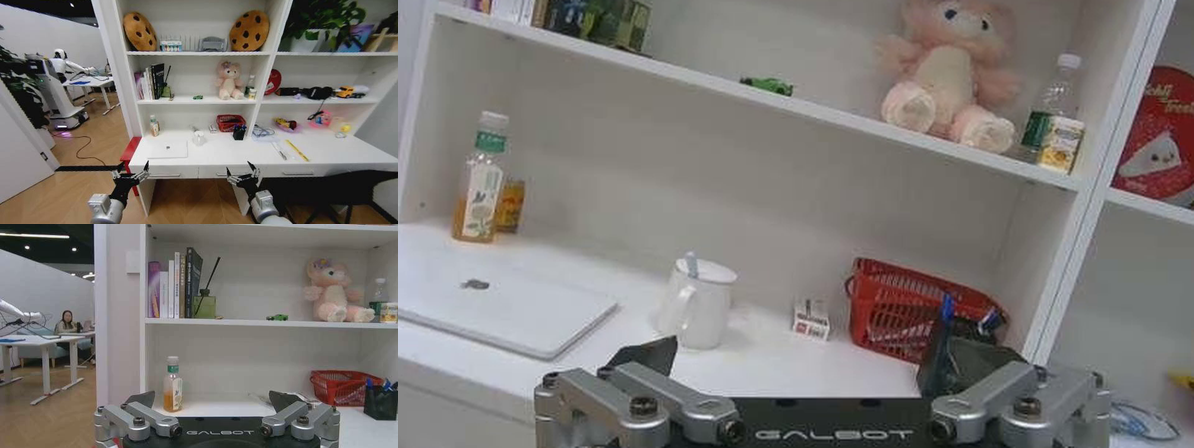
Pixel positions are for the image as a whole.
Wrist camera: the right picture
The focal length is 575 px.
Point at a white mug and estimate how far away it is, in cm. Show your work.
Position in the image: (695, 300)
Opposite edges: (665, 291), (729, 316)
Span in pixels = √((729 − 665)² + (316 − 291)²) = 69 px
Physical span ≈ 8.9 cm
Distance from the camera = focal length × physical span / span in pixels = 575 × 8.9 / 69 = 74.2 cm
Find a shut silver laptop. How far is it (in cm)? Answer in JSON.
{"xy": [466, 293], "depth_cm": 67.5}
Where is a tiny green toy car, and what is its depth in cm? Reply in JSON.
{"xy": [764, 84], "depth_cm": 85.8}
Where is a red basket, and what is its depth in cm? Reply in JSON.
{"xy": [918, 308], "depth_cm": 87.8}
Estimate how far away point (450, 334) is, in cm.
59.4
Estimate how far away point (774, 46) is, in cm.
102.9
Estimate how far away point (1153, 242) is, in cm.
101.2
